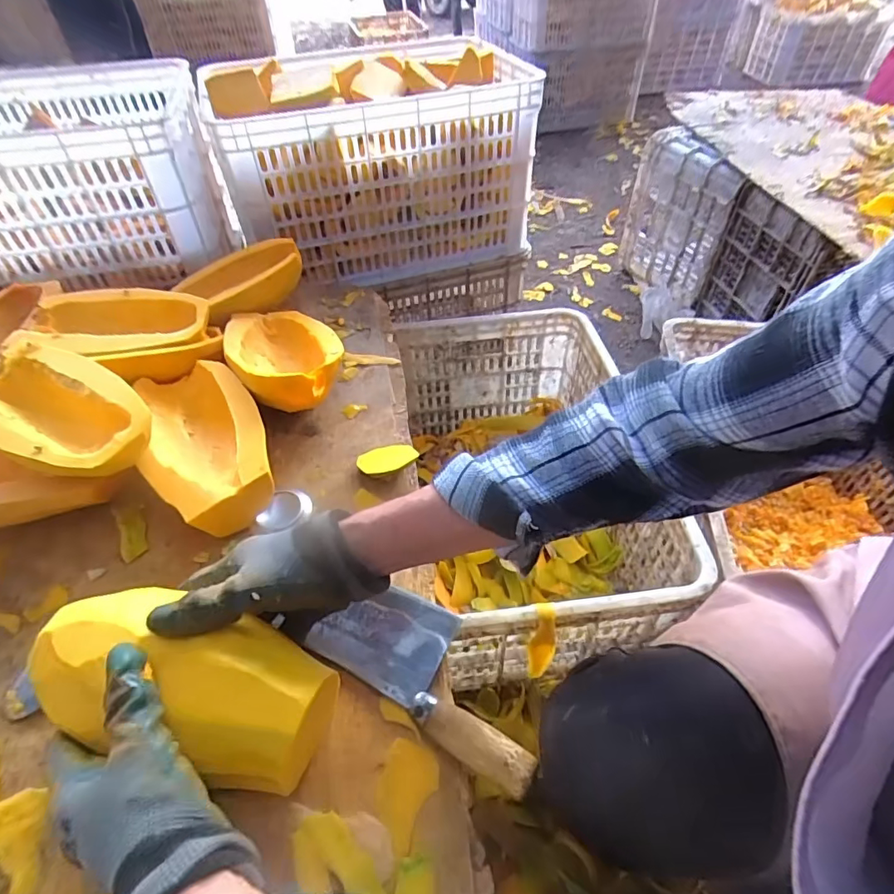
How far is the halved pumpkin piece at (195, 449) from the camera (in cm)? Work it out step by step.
Edges: (214, 361), (214, 537)
Real size ≈ 18.7 cm
Size in the image = 537 - 361 = 176 px
Focal length ≈ 520 px
Depth = focal length · real size / size in the image = 520 · 18.7 / 176 = 55.2 cm
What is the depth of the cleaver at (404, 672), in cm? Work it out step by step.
Edges: (315, 621), (530, 782)
Real size ≈ 21.7 cm
Size in the image = √((530 - 315)² + (782 - 621)²) = 269 px
Depth = focal length · real size / size in the image = 520 · 21.7 / 269 = 41.9 cm
